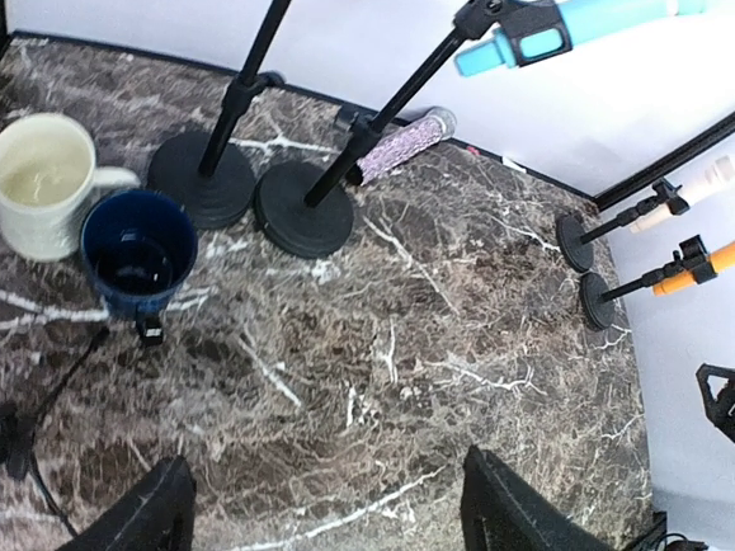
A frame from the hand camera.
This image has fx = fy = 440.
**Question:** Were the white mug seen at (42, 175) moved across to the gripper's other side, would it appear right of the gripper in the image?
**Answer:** yes

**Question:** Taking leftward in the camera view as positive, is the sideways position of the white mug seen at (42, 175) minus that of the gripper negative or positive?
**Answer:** positive

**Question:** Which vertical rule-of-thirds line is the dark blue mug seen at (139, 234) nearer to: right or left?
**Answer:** left

